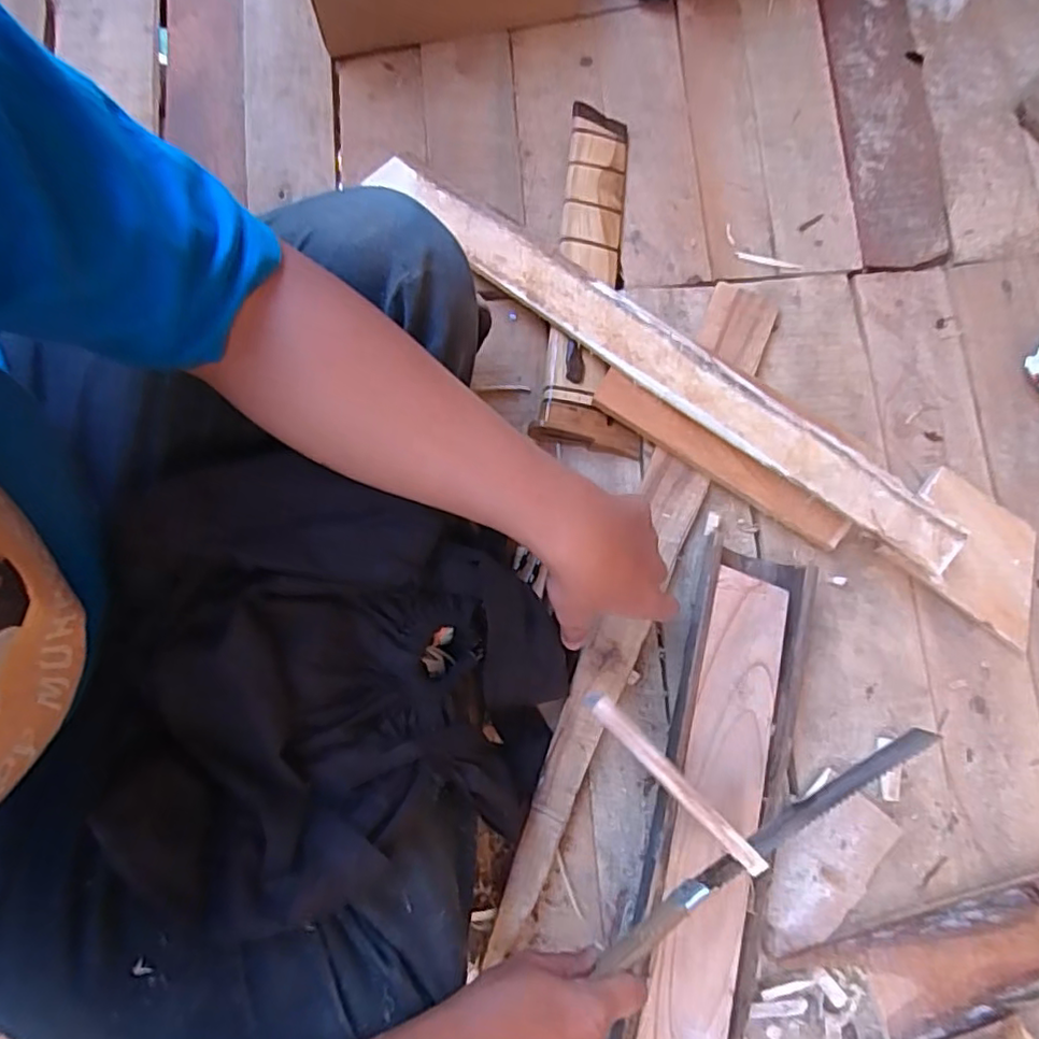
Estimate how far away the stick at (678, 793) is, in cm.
42.1
